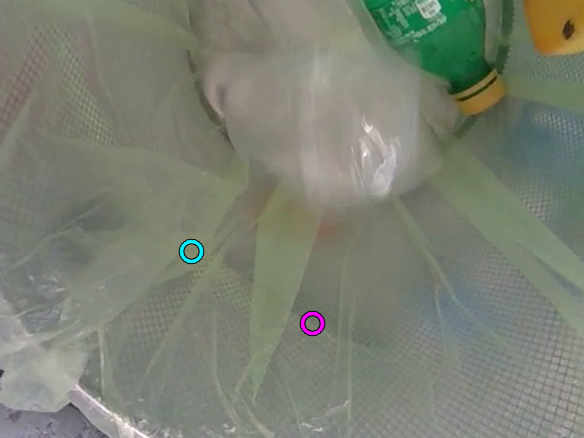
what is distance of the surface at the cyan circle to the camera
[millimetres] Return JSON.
{"answer_mm": 258}
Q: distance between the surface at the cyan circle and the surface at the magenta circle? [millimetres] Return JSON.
{"answer_mm": 68}
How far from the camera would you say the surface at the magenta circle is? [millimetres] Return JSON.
{"answer_mm": 270}
